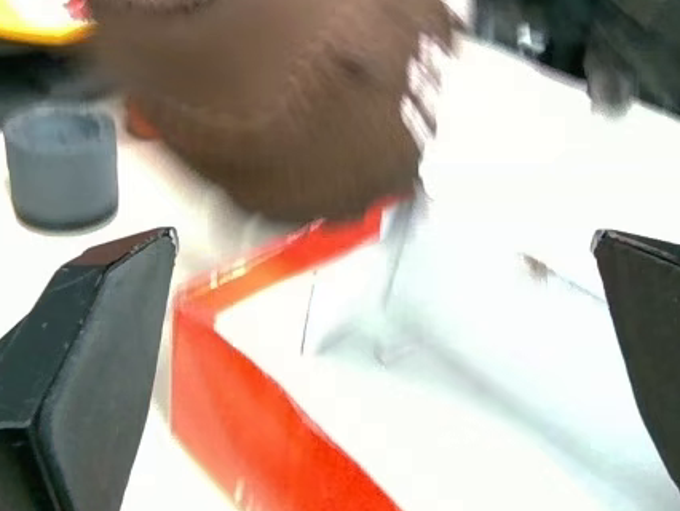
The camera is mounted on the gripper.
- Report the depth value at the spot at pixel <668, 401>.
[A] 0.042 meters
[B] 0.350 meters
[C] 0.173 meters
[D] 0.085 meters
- D
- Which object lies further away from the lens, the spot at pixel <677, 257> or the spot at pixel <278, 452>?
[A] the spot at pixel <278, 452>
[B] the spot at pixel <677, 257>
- A
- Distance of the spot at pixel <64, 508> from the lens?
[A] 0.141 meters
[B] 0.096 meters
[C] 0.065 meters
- C
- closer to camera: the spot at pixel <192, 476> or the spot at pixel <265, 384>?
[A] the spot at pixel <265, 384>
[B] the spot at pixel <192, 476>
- A
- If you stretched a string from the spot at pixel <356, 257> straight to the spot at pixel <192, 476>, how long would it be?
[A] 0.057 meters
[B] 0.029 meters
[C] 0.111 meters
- C
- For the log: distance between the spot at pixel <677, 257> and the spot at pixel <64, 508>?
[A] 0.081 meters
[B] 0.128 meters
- A
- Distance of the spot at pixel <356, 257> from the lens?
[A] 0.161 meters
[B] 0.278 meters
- B
